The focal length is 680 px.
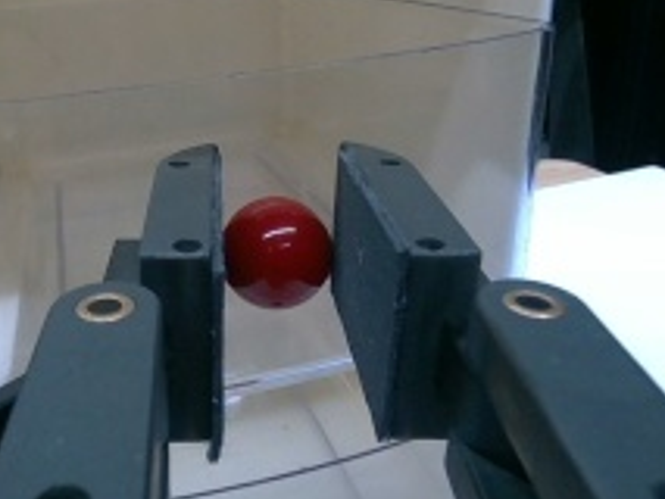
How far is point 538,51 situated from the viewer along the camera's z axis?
13.7 cm

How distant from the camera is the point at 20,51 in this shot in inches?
9.31

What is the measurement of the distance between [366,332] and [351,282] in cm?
1.1

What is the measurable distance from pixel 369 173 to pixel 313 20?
15.7cm

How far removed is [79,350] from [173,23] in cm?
21.7

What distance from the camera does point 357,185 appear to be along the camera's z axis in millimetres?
96

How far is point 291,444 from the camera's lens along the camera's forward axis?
0.239 m

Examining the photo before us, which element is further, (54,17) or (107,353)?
(54,17)

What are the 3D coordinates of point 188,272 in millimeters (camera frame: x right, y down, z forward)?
(-17, 3, 78)

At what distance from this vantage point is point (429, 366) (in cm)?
8.3

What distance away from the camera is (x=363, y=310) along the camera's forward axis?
0.094 m

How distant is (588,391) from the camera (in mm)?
66

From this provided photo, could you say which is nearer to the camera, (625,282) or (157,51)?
(157,51)

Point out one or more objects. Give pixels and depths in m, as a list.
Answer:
- shiny red ball-shaped handle (276, 251): 0.098 m

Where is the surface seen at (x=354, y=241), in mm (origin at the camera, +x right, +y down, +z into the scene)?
(3, -1, 99)

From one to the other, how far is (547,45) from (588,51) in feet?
5.155

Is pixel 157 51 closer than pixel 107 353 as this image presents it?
No

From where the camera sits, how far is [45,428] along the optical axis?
5.6 cm
